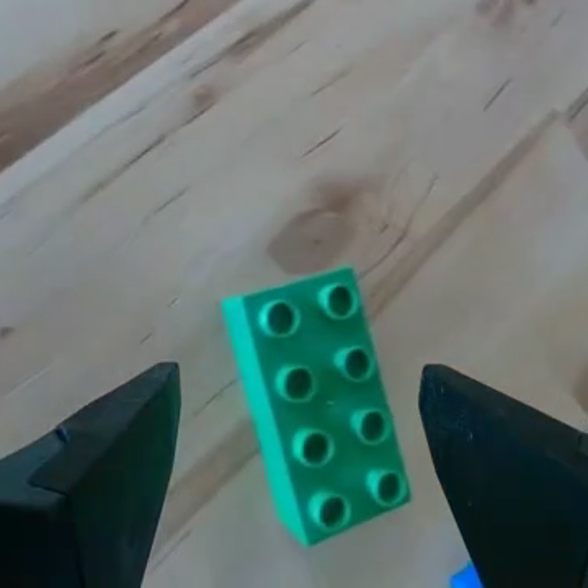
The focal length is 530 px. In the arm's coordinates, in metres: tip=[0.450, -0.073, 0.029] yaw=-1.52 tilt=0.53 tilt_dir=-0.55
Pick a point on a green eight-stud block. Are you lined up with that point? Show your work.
Green eight-stud block: pixel (322, 405)
Going straight down, the gripper lands at: (281, 385)
Gap right in the image ≈ 0.011 m
Gap up in the image ≈ -0.006 m
Image right, in the arm's axes = (cos(yaw), sin(yaw)) = (cos(-1.52), sin(-1.52)) = (0.051, -0.999)
Image up, in the arm's axes = (-sin(yaw), cos(yaw)) = (0.999, 0.051)
Move = gap right * image right + gap up * image up = 0.011 * (0.051, -0.999) + (-0.006) * (0.999, 0.051) = (-0.005, -0.011) m
New position = tip + move = (0.450, -0.073) + (-0.005, -0.011) = (0.445, -0.084) m
Distance to move = sqrt((-0.005)^2 + (-0.011)^2) = 0.012 m
Lined up (within 0.02 m)? 0.012 < 0.02, so yes
